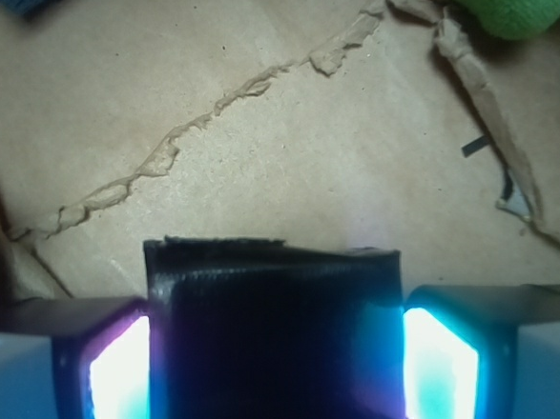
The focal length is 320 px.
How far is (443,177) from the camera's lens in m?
0.075

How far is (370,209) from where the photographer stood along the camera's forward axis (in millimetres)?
73

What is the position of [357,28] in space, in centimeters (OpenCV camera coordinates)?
(1.9, -4.4, 7.5)

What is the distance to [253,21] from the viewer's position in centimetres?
7.4

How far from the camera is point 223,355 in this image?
64 millimetres

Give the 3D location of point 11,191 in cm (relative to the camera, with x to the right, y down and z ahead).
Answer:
(-6.0, -0.4, 6.4)

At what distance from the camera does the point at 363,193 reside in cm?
7.4

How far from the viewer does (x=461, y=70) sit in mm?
72

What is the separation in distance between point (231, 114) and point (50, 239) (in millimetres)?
48

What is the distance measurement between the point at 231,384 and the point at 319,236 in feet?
0.120

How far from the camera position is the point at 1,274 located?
61 mm

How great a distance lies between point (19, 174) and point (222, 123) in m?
0.047

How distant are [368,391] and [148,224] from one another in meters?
0.061

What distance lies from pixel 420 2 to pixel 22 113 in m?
0.099

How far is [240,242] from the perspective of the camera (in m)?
0.070

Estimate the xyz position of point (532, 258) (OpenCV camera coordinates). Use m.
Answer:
(0.062, 0.012, 0.075)

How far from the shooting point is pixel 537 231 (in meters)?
0.075
